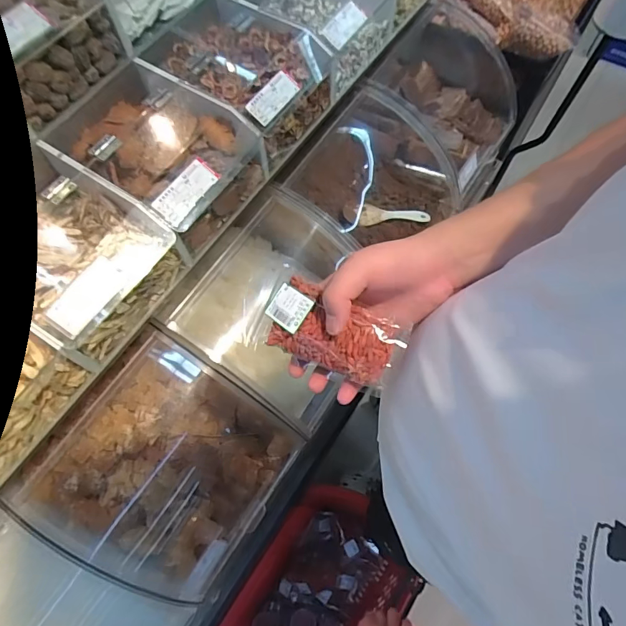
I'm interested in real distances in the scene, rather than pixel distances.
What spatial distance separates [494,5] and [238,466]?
3.552 feet

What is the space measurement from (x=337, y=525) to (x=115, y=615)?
61.0 centimetres

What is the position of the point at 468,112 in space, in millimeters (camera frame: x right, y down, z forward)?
(374, -482, 1060)

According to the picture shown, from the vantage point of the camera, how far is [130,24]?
0.66m

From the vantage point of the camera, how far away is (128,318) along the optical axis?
1.961ft

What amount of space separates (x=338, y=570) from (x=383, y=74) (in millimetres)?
1294

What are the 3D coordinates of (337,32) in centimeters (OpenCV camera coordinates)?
(3.9, -45.7, 71.7)

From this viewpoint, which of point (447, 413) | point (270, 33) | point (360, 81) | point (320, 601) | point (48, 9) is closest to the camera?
point (447, 413)

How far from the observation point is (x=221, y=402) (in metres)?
0.75

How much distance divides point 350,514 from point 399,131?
38.51 inches

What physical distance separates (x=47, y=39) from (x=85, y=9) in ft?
0.27

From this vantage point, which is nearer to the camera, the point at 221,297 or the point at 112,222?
the point at 112,222

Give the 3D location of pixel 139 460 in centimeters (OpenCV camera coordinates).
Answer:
(-27.5, 23.5, 70.1)

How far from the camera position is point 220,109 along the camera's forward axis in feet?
2.11

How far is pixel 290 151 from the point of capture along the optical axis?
0.77 m

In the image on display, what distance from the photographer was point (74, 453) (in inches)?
25.79

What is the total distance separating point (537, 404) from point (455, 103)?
3.353 feet

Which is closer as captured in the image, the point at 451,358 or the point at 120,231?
the point at 451,358

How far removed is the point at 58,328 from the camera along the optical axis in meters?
0.52

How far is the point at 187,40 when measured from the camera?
0.72m

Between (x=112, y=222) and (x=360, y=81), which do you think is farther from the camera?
(x=360, y=81)

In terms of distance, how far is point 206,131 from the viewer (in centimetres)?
65.4

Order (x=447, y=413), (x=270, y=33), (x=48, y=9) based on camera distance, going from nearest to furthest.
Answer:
(x=447, y=413) → (x=48, y=9) → (x=270, y=33)
